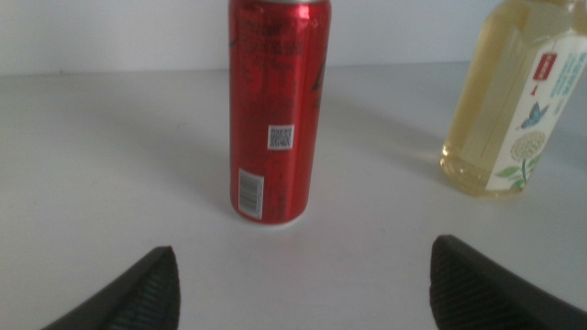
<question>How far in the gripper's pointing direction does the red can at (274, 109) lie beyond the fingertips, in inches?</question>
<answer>4.7</answer>
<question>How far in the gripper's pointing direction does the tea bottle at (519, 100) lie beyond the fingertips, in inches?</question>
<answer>7.3</answer>
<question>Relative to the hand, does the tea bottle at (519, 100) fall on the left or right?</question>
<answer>right</answer>
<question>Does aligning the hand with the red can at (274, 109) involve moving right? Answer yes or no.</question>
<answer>no</answer>
